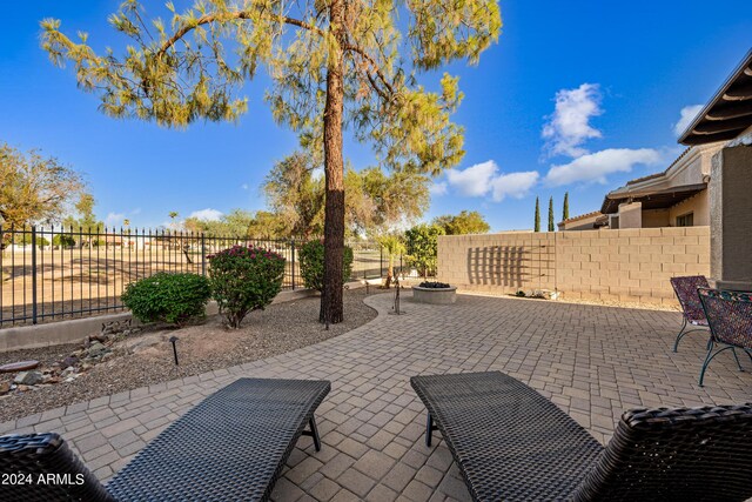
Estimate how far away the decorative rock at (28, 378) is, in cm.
365.0
